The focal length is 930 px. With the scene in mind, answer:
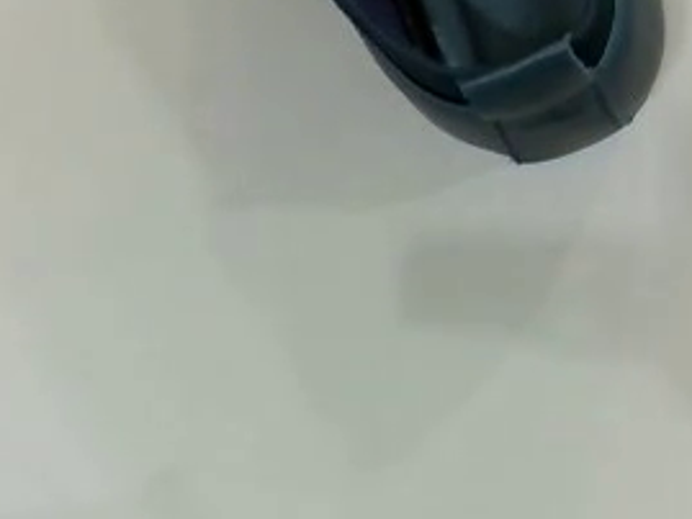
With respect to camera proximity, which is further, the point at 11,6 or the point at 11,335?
the point at 11,335

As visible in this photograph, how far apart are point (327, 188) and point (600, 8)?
0.420 ft

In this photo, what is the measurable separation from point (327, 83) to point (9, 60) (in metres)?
0.125

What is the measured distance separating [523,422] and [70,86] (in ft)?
0.645

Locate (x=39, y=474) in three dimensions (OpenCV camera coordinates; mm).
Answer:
(-127, 88, 366)

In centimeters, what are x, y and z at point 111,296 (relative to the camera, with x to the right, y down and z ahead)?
(-8.6, 1.3, 33.6)

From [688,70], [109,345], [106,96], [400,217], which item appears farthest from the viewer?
[109,345]

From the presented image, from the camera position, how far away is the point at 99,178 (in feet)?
1.076

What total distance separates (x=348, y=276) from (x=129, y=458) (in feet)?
0.390

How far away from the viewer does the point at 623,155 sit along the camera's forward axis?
274 mm

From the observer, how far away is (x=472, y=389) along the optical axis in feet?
0.995

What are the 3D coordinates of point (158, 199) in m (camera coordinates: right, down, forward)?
(-0.065, -0.022, 0.323)

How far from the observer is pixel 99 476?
357mm

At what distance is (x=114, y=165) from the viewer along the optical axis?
0.325 m

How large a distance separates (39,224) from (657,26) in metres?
0.230

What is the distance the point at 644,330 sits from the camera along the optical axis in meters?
0.282

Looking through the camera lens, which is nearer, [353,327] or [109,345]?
[353,327]

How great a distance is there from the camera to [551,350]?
29.3cm

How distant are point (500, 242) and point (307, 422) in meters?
0.094

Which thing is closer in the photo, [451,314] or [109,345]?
[451,314]

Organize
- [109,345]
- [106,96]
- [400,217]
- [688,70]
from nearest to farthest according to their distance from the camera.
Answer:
1. [688,70]
2. [400,217]
3. [106,96]
4. [109,345]

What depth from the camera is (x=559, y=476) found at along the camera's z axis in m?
0.300

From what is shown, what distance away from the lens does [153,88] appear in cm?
31.5
